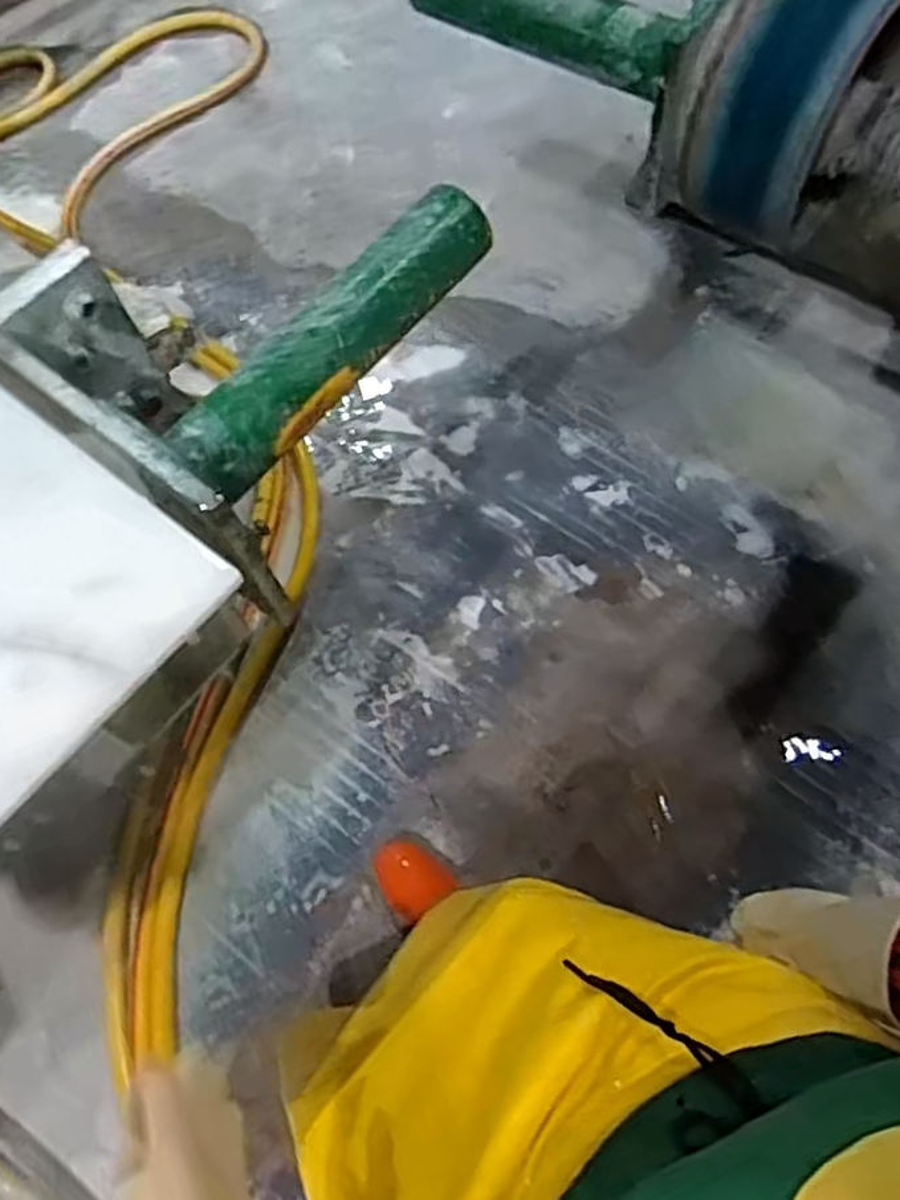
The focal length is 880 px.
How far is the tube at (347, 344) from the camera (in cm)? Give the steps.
Edges: (194, 474), (473, 201)
Actual size ≈ 37.3 cm
Size in the image = √((473 - 194)² + (474 - 201)²) = 390 px
Distance from the camera = focal length × actual size / size in the image = 880 × 37.3 / 390 = 84.2 cm
